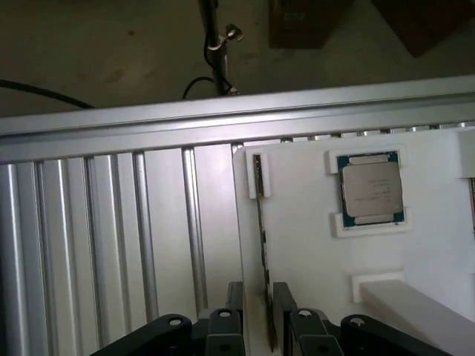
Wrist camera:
Would you mind estimating how wide the square silver processor chip is? Use cm. Number only. -> 4.2
